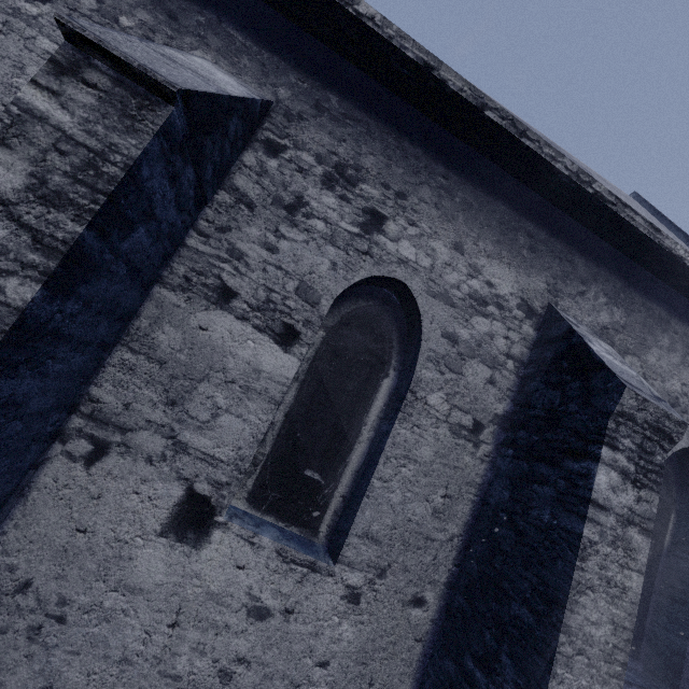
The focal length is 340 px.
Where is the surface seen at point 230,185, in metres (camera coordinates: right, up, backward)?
(-1.06, 1.48, -3.20)

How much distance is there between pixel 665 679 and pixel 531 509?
10.9ft

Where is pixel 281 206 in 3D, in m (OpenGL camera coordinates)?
(-0.60, 1.32, -3.30)

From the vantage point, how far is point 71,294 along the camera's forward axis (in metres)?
1.96

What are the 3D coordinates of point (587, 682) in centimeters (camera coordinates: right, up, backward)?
(162, -225, -229)

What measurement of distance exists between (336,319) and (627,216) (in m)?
3.33

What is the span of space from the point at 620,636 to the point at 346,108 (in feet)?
16.5

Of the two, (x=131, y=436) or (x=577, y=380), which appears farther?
(x=577, y=380)

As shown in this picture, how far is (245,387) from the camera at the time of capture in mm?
3037

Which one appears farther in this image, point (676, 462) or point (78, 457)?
point (676, 462)

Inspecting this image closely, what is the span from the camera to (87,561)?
8.59 feet

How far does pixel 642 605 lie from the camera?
422 cm

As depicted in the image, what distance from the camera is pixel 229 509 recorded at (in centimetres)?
313

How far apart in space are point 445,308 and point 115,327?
299cm

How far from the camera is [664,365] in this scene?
14.0ft

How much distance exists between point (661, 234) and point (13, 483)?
634 centimetres

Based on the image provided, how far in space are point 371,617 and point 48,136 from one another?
416 cm

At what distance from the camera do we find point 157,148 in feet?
6.69

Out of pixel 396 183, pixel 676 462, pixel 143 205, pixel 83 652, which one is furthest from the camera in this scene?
pixel 676 462

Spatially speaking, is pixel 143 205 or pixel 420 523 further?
pixel 420 523

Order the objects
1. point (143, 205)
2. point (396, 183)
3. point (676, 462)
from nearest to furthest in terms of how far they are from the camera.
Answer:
1. point (143, 205)
2. point (396, 183)
3. point (676, 462)

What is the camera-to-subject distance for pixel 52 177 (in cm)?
178

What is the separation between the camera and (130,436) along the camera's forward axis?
2.78 meters
